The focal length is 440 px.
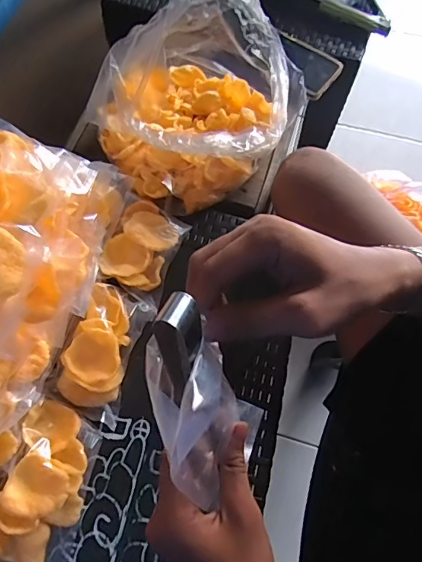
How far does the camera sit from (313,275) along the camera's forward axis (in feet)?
0.820

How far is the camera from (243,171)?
20.89 inches

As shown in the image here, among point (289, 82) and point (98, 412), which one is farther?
point (289, 82)

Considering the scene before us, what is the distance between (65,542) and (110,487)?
0.060 meters

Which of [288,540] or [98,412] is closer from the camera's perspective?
[98,412]

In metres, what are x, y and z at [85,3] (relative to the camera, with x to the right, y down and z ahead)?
(-0.328, -0.725, 1.092)

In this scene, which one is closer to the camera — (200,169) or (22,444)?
(22,444)

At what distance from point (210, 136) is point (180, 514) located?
35.9 centimetres

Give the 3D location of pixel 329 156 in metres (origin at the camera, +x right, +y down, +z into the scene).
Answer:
(0.127, -0.134, 0.471)

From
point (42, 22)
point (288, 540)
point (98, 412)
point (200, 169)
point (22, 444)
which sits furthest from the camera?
point (42, 22)

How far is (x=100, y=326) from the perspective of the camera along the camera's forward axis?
45.1 cm

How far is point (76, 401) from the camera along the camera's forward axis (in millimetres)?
450

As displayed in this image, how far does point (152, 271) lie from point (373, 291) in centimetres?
29.2

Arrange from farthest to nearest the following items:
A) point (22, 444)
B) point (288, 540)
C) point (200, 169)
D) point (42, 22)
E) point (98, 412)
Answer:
1. point (42, 22)
2. point (288, 540)
3. point (200, 169)
4. point (98, 412)
5. point (22, 444)

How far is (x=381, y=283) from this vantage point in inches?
10.52

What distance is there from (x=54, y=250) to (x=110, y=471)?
0.227m

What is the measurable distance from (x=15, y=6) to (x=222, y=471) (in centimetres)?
119.5

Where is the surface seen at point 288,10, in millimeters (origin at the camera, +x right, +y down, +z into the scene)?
(118, -414, 657)

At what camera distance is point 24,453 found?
415 millimetres

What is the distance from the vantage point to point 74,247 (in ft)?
1.374

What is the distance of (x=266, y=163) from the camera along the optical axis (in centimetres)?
57.5

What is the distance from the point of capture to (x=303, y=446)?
34.13 inches

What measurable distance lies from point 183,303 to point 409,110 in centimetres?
118.8
